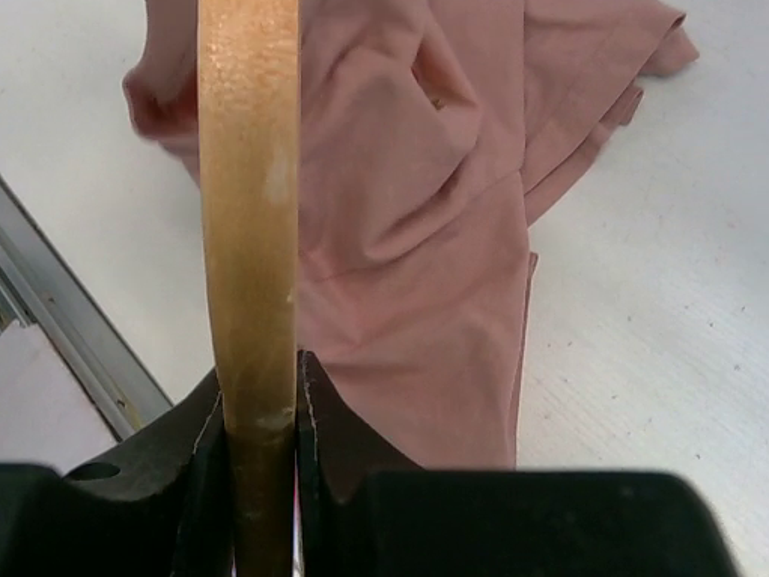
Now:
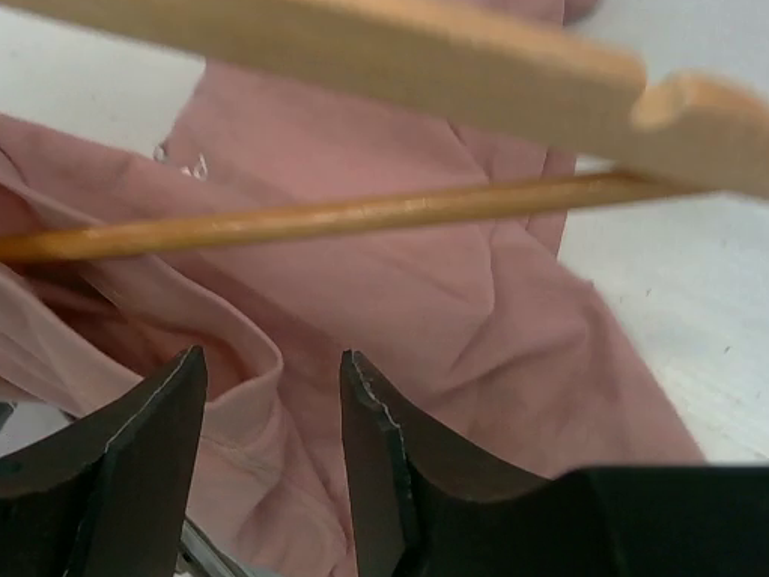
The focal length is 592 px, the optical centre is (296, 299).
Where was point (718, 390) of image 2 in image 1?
[604, 425]
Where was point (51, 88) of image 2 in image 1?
[83, 36]
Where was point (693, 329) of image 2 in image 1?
[597, 376]
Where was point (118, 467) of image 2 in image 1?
on the gripper
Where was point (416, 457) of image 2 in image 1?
on the gripper
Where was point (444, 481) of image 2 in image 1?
on the gripper
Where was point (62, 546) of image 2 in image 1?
on the gripper
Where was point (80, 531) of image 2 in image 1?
on the gripper
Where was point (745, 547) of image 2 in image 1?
on the gripper
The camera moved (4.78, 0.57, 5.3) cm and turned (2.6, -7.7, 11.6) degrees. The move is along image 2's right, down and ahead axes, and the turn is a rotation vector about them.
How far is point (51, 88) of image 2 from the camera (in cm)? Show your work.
In image 1: (83, 36)
Lens distortion: small
Without the rotation = (83, 36) rotated by (-2.6, 7.7, -11.6) degrees = (129, 115)
Parallax in x = 129 - 51 = 78 px
Pixels from centre = 129 - 296 = -167 px
Depth = (focal length * move right - pixels from centre * move ahead) / parallax = (592 * 4.78 - (-167) * 5.3) / 78 = (2829.76 - (-885.1)) / 78 = 3714.86 / 78 = 47.6 cm
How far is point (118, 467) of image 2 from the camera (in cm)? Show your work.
In image 1: it moves with the camera, so can't triangulate
Depth ~ 8.0 cm
